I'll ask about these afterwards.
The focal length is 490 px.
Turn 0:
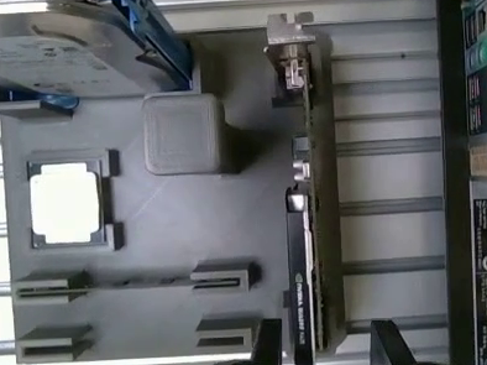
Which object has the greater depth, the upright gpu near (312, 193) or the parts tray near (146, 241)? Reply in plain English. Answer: The parts tray lies farther out.
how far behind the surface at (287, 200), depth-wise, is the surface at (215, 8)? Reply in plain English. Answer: I'd say 7.8 centimeters.
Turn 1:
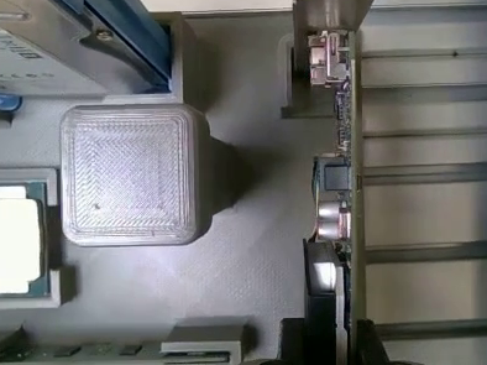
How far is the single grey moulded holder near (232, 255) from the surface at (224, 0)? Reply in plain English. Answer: Around 12.5 centimeters, point to point.
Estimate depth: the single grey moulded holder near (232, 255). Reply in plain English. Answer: 23.8 centimeters, roughly.
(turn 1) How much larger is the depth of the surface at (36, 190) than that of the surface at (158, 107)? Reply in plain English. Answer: Depth difference is 13.3 centimeters.
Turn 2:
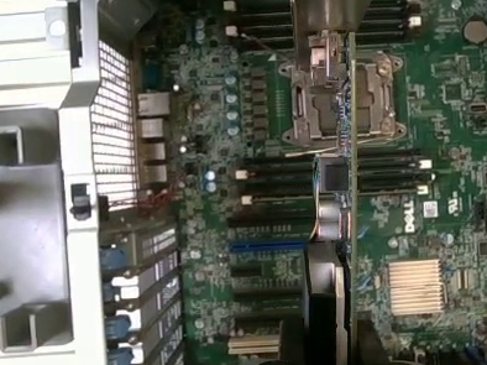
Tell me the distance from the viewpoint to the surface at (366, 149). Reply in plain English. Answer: About 39.5 centimeters.
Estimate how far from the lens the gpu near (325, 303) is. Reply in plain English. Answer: It's roughly 14.0 centimeters from the lens.
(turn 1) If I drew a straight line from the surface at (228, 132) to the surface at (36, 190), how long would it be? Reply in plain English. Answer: Somewhere around 9.2 centimeters.
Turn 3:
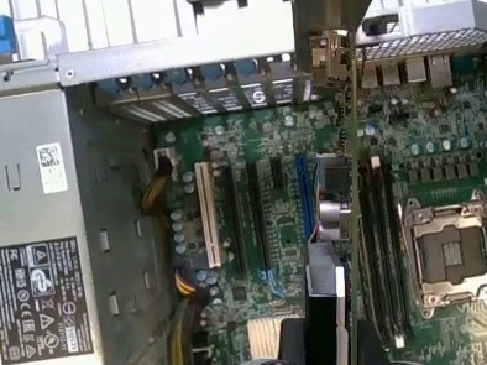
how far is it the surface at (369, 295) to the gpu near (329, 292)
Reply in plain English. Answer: Best guess: 27.4 centimeters.
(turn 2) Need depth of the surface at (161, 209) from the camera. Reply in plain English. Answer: Close to 39.8 centimeters.
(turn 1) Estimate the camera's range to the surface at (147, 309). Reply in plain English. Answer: Depth: 24.1 centimeters.
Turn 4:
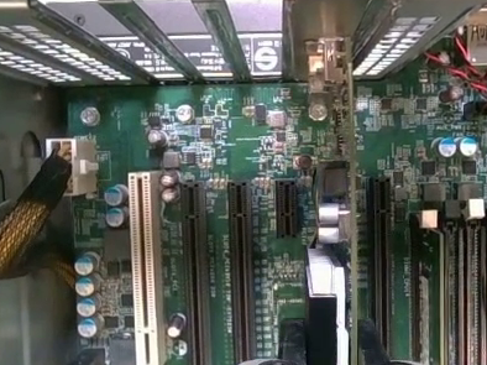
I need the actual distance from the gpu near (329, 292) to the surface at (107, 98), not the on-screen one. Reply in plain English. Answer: Roughly 13.1 centimeters in a straight line.
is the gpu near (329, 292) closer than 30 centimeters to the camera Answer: yep
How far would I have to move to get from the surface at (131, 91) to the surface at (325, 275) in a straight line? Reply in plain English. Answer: Looks like 12.1 centimeters.
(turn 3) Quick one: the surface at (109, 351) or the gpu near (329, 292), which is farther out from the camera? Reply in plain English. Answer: I think the surface at (109, 351).
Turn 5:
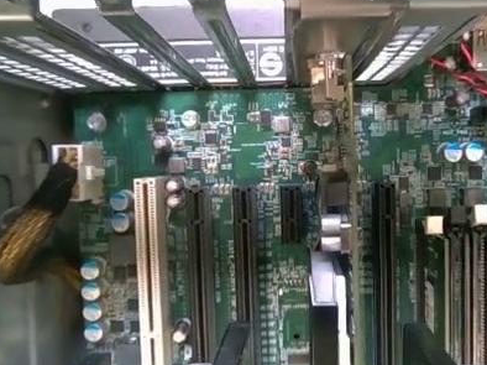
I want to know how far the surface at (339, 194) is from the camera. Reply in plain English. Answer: 15.3 centimeters from the camera.
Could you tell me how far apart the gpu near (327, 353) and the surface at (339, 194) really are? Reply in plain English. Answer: Roughly 4.9 centimeters in a straight line.
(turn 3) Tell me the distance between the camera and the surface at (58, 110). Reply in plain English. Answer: Close to 27.2 centimeters.
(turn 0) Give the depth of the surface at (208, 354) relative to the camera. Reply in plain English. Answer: It's about 32.7 centimeters away.
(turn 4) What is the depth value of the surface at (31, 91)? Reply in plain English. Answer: It's 20.5 centimeters away.
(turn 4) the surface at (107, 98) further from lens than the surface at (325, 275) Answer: yep
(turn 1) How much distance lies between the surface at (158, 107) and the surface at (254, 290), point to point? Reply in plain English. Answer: Around 15.4 centimeters.
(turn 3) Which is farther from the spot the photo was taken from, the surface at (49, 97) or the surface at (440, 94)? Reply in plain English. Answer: The surface at (440, 94) is further away.
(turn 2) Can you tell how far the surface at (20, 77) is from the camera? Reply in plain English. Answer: Roughly 44.6 centimeters.
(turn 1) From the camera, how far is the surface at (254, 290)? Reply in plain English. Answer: Estimated at 23.7 centimeters.
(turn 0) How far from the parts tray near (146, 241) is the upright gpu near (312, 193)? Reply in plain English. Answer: Estimated: 13.1 centimeters.
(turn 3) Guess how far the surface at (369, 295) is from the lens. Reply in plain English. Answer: The surface at (369, 295) sits about 39.2 centimeters away.
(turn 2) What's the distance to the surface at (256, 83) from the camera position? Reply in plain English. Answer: Approximately 40.0 centimeters.
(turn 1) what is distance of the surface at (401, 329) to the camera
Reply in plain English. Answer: The surface at (401, 329) sits about 23.6 centimeters away.
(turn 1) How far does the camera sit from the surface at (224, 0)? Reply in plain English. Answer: I'd estimate 24.2 centimeters.
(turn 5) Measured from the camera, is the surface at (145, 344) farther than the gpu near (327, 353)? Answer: yep
